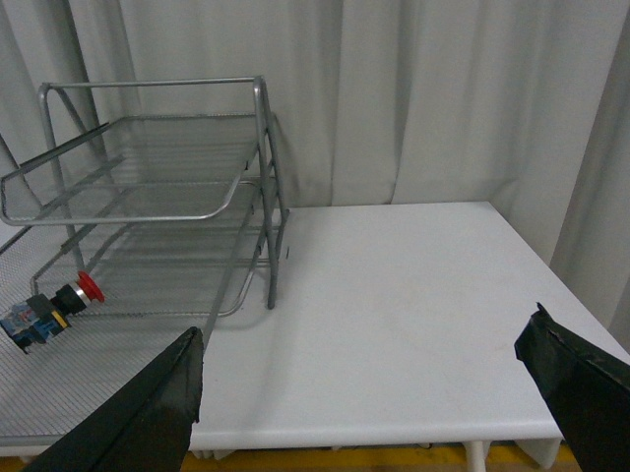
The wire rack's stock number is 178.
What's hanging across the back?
Pale curtains
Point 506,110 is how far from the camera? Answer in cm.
roughly 64.0 centimeters
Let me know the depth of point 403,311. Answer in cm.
roughly 49.3 centimeters
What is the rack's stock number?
178
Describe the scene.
A grey metal rack with mesh shelves stands on the left of a white table, with a small red-topped switch-like device at the far left. Pale curtains hang behind the table, and two dark gripper fingers reach in from the bottom corners.
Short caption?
Wire rack on a white table
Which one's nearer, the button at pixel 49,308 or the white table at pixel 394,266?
the button
